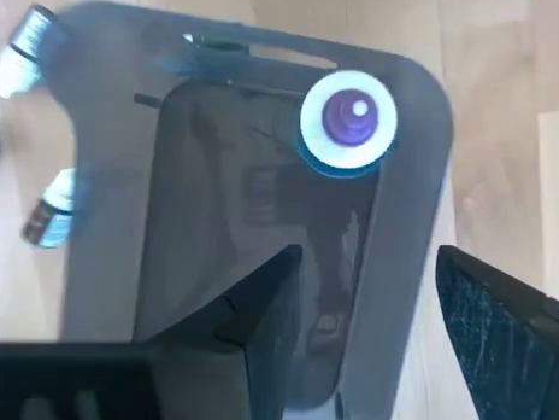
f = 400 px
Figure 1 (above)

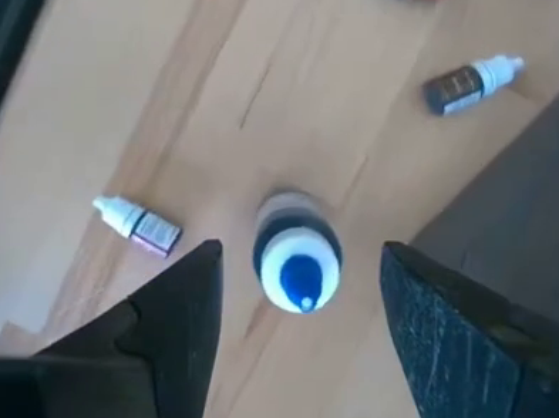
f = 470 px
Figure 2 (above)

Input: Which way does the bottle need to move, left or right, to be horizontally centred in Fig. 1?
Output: Right
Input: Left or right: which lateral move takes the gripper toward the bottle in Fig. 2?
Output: Right
